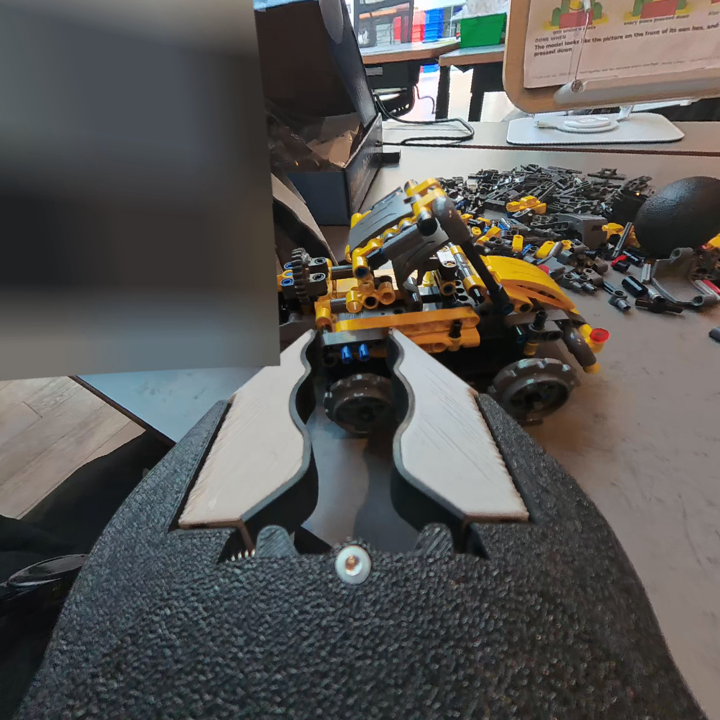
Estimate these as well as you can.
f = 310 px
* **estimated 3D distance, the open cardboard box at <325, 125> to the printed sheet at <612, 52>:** 345 mm
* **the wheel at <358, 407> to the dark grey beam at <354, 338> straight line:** 32 mm
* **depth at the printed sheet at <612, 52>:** 376 mm
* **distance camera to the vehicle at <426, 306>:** 150 mm
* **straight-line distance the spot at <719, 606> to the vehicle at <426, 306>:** 150 mm
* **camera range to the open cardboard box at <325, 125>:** 387 mm
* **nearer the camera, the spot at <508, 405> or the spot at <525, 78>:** The spot at <508, 405>
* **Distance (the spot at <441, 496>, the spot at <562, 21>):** 566 mm
